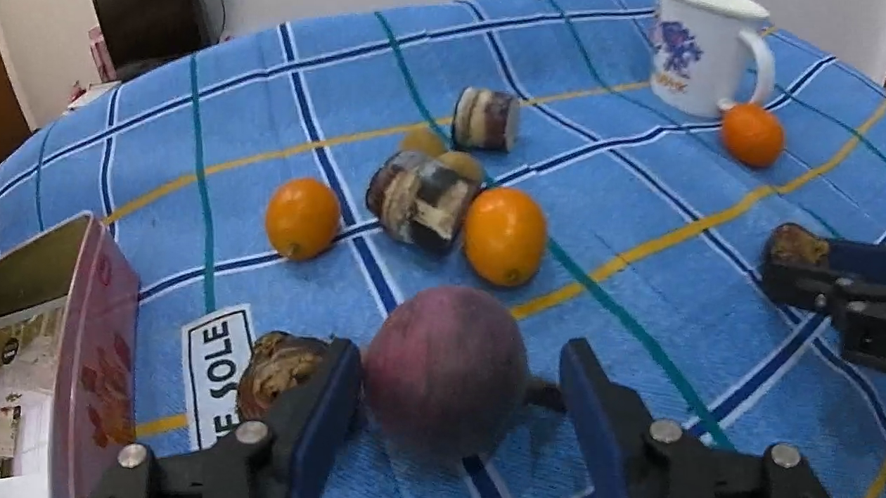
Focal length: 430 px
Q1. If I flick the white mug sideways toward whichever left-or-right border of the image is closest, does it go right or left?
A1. Right.

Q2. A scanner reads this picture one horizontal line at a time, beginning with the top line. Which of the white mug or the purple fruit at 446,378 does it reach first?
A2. The white mug.

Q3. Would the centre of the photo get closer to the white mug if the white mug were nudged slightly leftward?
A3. Yes.

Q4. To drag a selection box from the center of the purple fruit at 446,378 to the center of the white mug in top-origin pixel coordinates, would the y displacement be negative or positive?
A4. Negative.

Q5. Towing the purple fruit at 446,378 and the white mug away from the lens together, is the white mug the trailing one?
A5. No.

